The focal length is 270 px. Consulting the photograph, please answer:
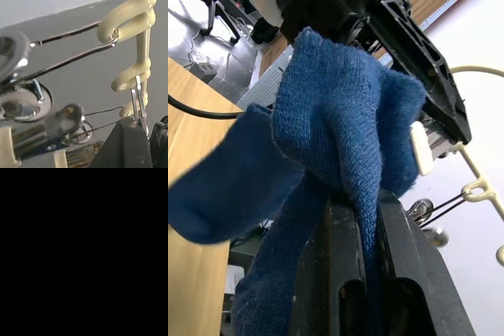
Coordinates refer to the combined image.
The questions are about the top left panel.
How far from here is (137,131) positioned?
78 millimetres

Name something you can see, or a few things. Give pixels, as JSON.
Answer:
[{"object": "metal clip", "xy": [139, 97]}]

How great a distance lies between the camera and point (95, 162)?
0.075m

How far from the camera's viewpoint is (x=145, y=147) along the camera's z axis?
0.072 m

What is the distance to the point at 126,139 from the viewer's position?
2.87 inches
